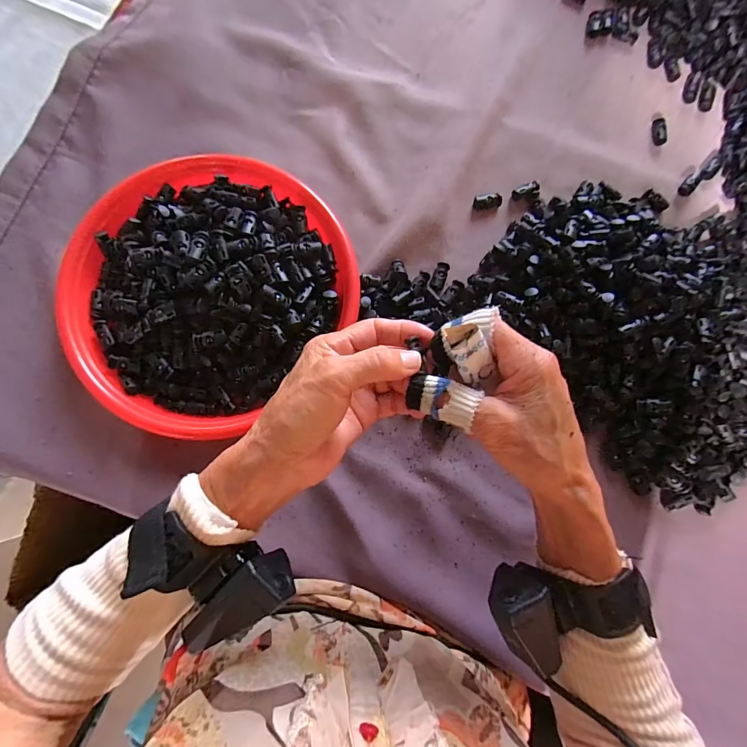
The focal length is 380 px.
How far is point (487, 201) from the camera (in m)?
0.385
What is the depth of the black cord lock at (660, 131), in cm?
41.2
